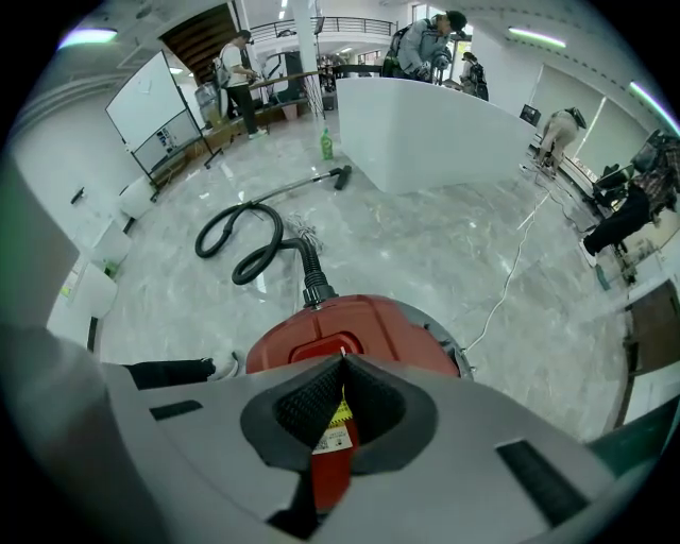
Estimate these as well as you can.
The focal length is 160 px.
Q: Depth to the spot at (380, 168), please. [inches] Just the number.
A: 29.4
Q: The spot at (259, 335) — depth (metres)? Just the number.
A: 0.557
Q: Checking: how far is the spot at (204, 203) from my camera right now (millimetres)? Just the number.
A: 1051
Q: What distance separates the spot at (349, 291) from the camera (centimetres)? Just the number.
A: 60.3
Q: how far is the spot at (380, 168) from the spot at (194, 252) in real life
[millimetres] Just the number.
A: 1196
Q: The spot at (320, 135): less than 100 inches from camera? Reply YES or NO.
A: YES
